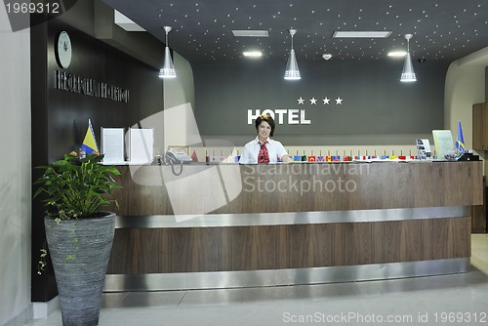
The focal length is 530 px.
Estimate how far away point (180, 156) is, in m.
5.141
